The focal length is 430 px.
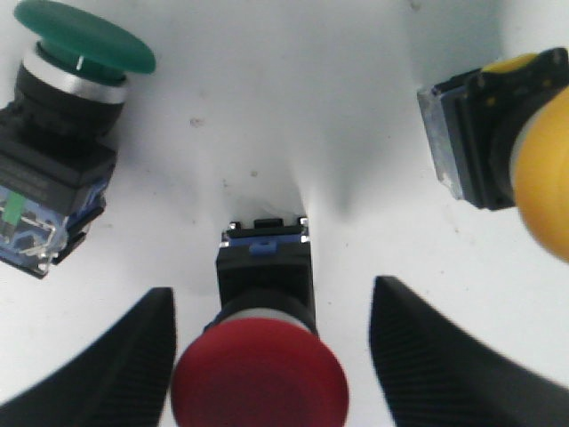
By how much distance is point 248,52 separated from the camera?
145mm

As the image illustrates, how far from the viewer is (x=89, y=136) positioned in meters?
0.132

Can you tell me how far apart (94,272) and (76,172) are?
5.5cm

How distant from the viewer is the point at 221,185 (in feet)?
0.515

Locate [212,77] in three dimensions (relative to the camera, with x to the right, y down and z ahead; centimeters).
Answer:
(-2.4, -3.9, 14.7)

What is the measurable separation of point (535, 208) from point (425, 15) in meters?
0.086

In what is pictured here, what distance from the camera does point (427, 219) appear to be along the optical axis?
0.520ft

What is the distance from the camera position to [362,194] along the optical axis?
15.7 cm

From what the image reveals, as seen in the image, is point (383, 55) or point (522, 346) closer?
point (383, 55)

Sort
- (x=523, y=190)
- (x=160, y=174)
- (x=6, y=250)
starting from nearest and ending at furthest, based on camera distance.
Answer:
1. (x=523, y=190)
2. (x=6, y=250)
3. (x=160, y=174)

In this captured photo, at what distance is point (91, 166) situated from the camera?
0.133 m

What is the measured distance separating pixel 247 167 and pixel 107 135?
5.0 centimetres

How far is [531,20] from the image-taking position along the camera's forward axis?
14.1 cm

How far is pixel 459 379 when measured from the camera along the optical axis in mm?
72

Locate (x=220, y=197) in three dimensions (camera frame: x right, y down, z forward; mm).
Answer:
(-24, 1, 158)

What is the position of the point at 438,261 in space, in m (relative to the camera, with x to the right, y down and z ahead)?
(0.057, 0.025, 0.163)

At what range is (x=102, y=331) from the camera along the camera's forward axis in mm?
174

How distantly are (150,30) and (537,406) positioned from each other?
0.465 ft

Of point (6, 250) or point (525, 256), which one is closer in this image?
point (6, 250)

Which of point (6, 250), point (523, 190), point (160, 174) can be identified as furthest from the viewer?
point (160, 174)

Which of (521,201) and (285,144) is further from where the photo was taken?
(285,144)

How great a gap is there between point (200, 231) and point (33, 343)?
0.085m

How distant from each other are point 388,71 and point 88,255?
5.03 inches
